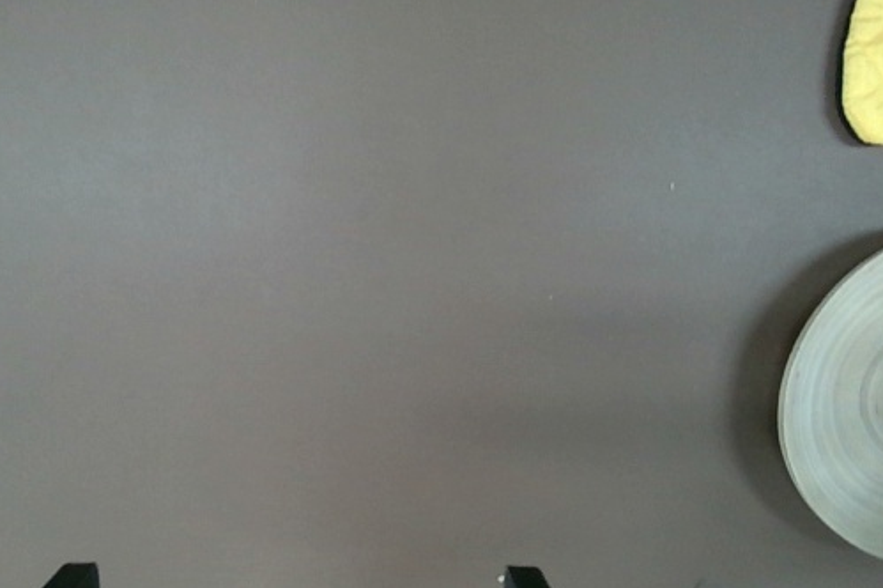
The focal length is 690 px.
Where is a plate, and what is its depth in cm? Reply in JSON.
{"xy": [844, 374], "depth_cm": 59.9}
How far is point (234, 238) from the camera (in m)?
0.619
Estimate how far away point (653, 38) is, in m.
0.579
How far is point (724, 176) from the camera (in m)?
0.595
